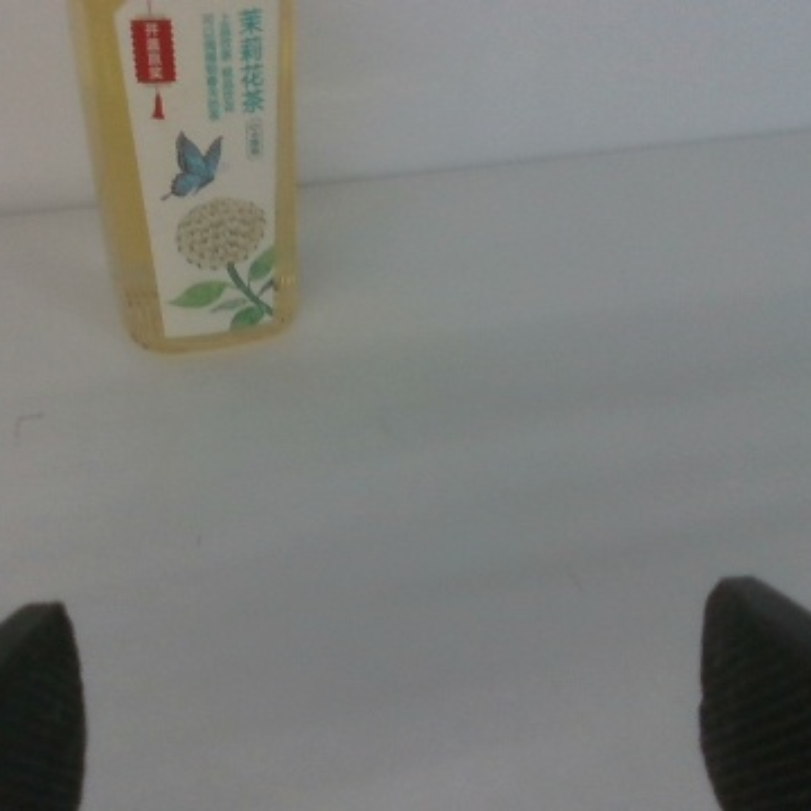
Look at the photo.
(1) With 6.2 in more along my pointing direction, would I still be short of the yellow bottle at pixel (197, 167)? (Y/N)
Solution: Y
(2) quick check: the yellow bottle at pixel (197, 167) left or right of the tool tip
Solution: Left
